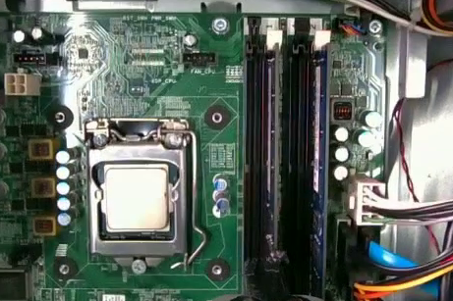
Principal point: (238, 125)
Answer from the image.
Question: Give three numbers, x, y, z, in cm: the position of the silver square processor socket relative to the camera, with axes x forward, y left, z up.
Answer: 18.3, 4.9, -3.4

